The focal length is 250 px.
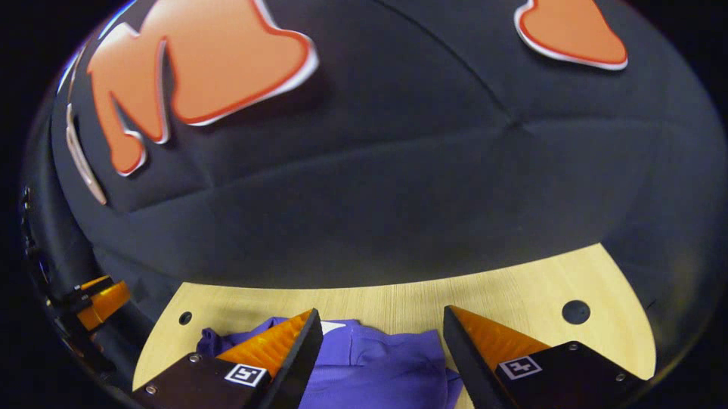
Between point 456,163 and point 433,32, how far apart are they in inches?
5.51

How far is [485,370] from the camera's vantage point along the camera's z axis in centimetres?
6.3

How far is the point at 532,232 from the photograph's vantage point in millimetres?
288

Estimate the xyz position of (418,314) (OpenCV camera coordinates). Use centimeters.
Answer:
(8.8, 20.2, 35.2)

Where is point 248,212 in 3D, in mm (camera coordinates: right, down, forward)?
(-151, 10, 292)

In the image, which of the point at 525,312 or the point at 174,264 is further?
the point at 174,264

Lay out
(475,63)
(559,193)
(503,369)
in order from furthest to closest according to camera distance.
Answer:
1. (559,193)
2. (475,63)
3. (503,369)

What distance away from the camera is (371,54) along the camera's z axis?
0.154m

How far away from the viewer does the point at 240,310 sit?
44.3cm

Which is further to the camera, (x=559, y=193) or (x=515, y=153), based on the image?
(x=559, y=193)

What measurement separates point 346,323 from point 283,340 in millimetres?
293

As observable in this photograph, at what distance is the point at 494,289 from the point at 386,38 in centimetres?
42.2

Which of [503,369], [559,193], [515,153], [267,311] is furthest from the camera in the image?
[267,311]

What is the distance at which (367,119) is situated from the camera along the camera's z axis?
19.6 cm

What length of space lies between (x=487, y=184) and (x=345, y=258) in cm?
23.1

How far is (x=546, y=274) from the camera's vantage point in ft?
1.078

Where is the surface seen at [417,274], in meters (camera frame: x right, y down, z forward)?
(0.089, 0.131, 0.383)

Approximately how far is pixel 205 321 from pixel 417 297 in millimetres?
494

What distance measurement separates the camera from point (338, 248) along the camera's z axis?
0.334 meters

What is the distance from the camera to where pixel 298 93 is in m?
0.180

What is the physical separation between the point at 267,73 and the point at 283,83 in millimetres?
18

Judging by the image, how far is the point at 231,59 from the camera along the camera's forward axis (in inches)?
5.97

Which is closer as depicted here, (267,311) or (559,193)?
(559,193)
